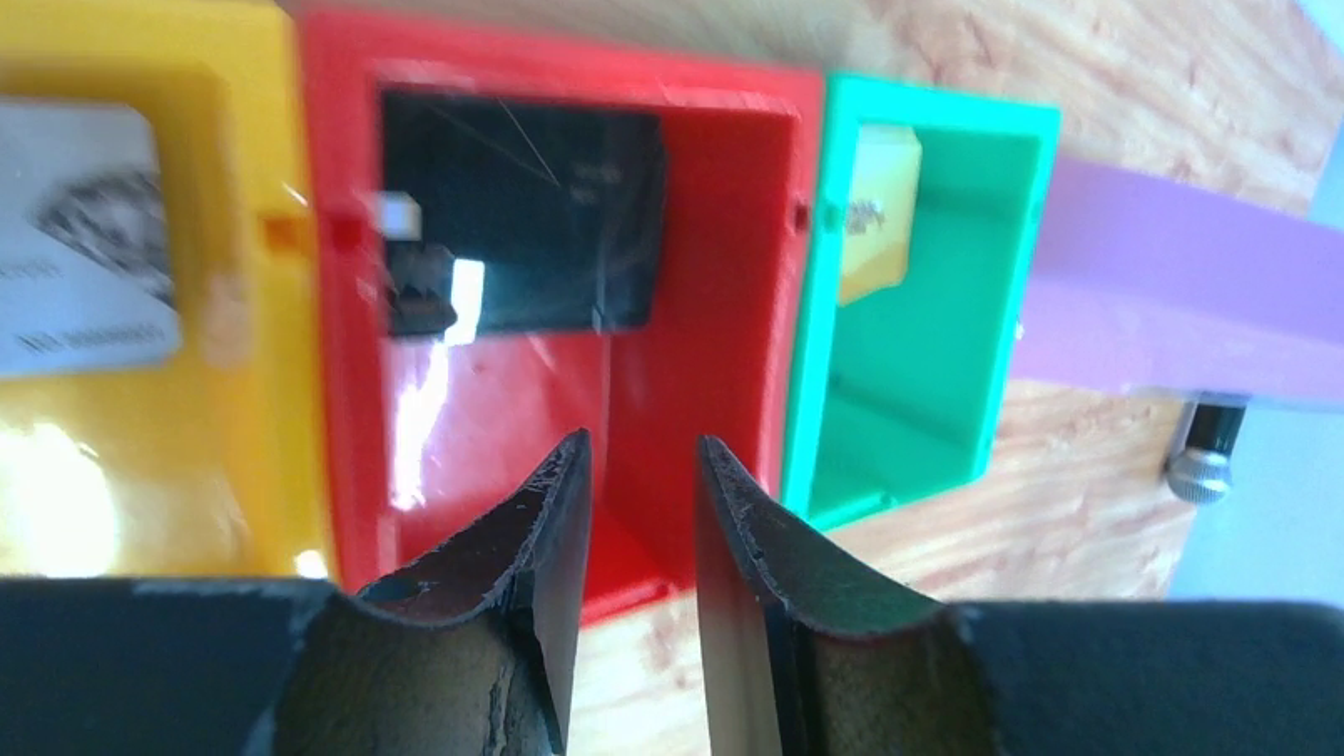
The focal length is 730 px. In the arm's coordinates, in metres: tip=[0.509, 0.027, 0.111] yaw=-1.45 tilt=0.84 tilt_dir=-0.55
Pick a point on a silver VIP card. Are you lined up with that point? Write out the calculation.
Silver VIP card: pixel (52, 303)
Spot straight below the gripper: (467, 347)
Offset right in the image ≈ -0.097 m
Offset up in the image ≈ 0.026 m
Image right, in the arm's axes = (cos(yaw), sin(yaw)) = (cos(-1.45), sin(-1.45)) = (0.121, -0.993)
Image up, in the arm's axes = (-sin(yaw), cos(yaw)) = (0.993, 0.121)
Move = offset right × image right + offset up × image up = -0.097 × (0.121, -0.993) + 0.026 × (0.993, 0.121) = (0.014, 0.099) m
New position = tip + move = (0.509, 0.027) + (0.014, 0.099) = (0.523, 0.126) m
Length of the move = √(0.014² + 0.099²) = 0.100 m
Lined up (within 0.02 m)? 0.100 ≥ 0.02, so no
